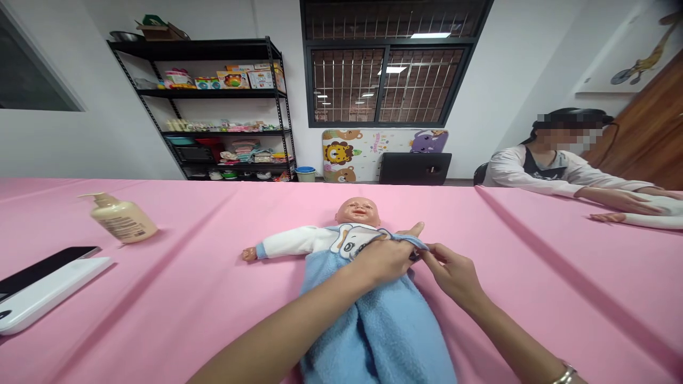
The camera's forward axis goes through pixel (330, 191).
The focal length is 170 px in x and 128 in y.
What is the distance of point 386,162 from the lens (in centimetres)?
238.7

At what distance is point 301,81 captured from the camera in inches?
73.35

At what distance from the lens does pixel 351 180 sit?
7.822ft

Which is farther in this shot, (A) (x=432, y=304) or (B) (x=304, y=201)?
(B) (x=304, y=201)

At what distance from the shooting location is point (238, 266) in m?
0.36

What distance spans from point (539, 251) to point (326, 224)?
51.9 centimetres

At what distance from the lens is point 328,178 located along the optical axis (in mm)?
2404

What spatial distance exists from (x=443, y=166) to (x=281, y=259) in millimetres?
2747

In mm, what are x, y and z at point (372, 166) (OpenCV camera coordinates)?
(583, -456, 2367)

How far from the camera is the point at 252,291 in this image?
0.998 feet

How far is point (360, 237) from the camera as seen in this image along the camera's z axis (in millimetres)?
307

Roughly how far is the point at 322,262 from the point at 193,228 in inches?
16.38

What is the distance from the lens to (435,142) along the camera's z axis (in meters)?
2.27

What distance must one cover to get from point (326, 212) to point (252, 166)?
2141 millimetres

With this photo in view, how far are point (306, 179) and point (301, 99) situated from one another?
1.24 meters

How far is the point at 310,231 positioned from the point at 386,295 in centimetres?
21.2

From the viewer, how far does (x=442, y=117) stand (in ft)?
7.01

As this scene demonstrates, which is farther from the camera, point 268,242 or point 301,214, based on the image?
point 301,214

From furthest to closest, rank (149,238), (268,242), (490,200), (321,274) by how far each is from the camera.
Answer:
(490,200) > (149,238) > (268,242) > (321,274)

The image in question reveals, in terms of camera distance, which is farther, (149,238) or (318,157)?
(318,157)

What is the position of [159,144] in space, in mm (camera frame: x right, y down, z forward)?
(-2114, -777, 2116)

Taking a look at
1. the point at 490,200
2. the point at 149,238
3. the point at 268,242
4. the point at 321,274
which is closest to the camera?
the point at 321,274

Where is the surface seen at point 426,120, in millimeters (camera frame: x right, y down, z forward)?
(1297, -1270, 2293)
